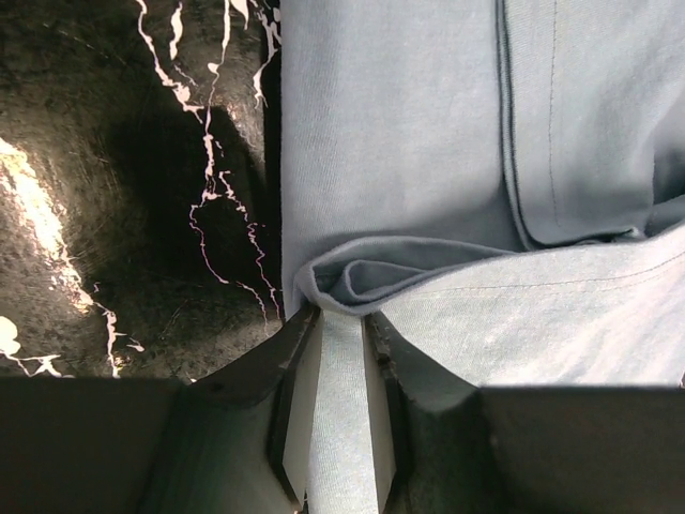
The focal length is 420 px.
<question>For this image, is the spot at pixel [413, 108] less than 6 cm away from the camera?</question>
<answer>no</answer>
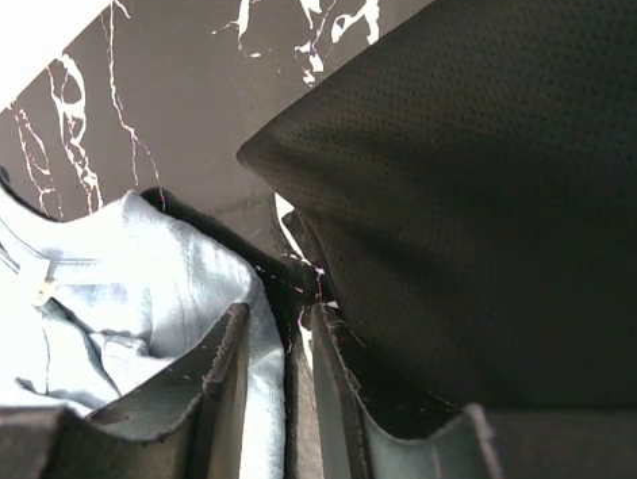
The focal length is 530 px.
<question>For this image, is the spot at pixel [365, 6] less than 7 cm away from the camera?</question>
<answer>no</answer>
